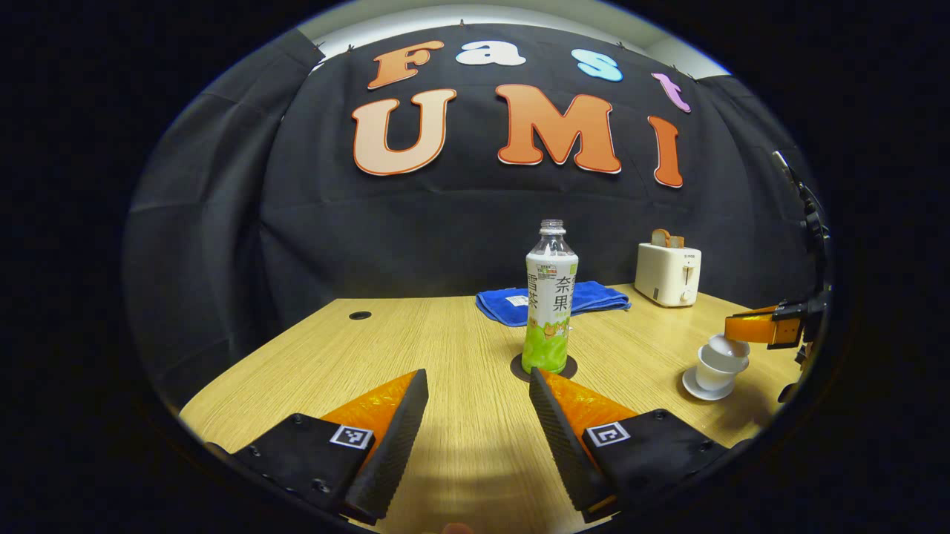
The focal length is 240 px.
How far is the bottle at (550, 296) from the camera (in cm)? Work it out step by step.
Physical span ≈ 5.1 cm
Opposite edges: (528, 295), (572, 297)
Span in pixels = √((572 - 528)² + (297 - 295)²) = 44 px
Depth = focal length · physical span / span in pixels = 240 · 5.1 / 44 = 27.8 cm
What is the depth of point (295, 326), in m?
0.408
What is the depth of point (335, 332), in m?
0.403
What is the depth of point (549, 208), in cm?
57.2
